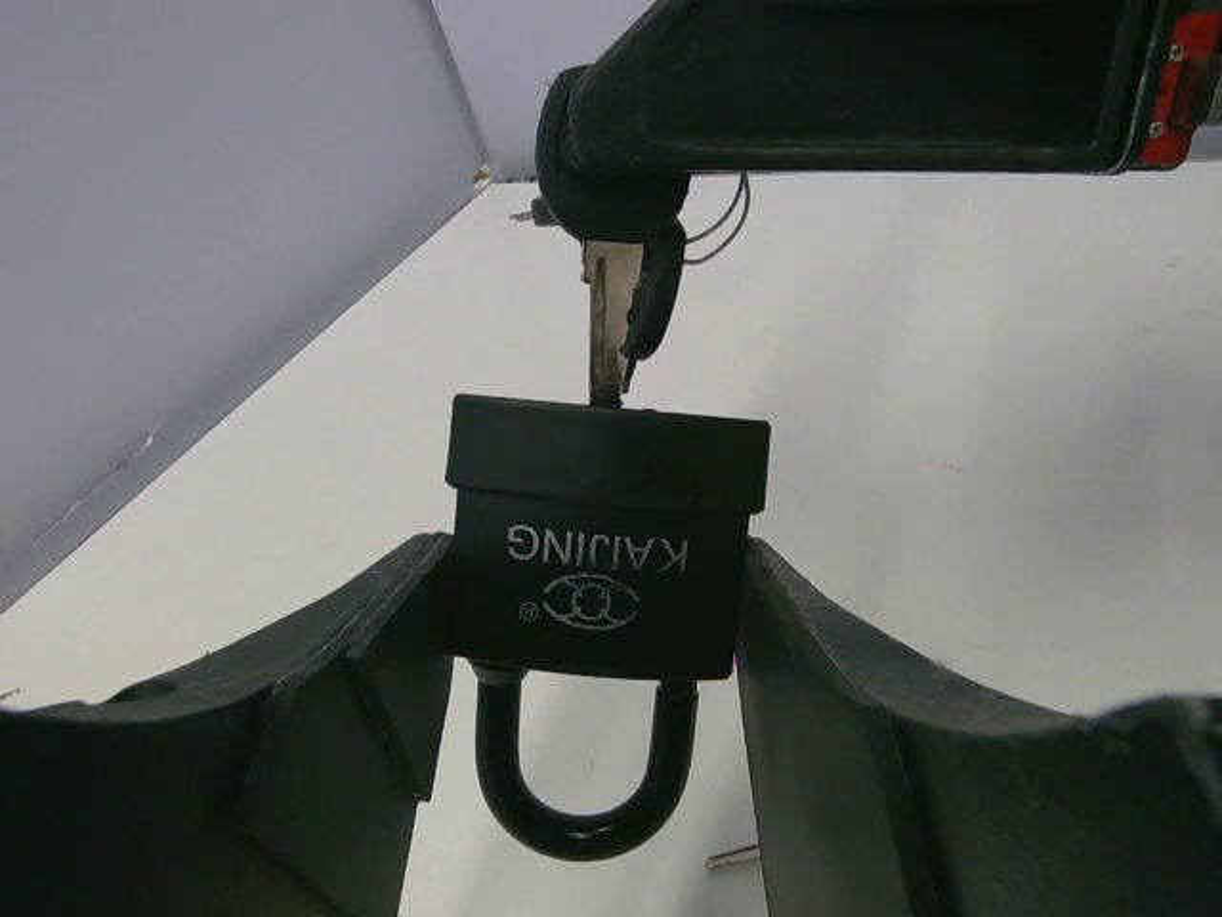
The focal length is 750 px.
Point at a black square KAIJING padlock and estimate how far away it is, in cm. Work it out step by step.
Position in the image: (600, 526)
Edge pixels: (455, 529), (743, 554)
Size in the image = sqrt((743 - 455)^2 + (554 - 529)^2) = 289 px
True size: about 5.0 cm
Distance = focal length * true size / size in the image = 750 * 5.0 / 289 = 13.0 cm
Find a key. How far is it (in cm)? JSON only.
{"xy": [613, 262], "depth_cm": 12.9}
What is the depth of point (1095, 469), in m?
0.322
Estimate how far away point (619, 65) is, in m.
0.111
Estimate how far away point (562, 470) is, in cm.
12.9
